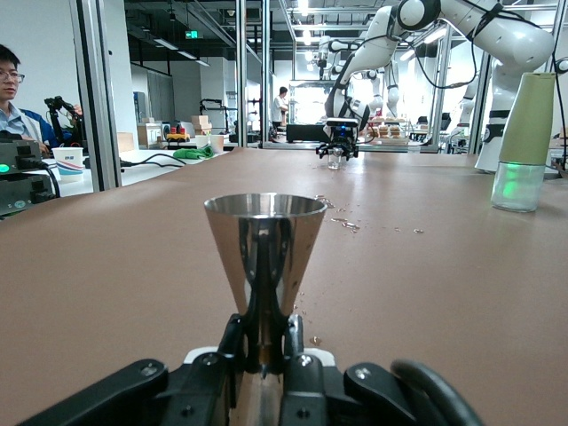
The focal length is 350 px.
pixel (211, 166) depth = 113.1cm
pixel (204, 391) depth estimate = 9.6cm
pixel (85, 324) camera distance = 25.4cm
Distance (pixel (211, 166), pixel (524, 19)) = 97.0cm
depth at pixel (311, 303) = 29.0cm
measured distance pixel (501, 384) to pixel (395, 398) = 14.7cm
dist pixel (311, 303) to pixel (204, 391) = 20.0cm
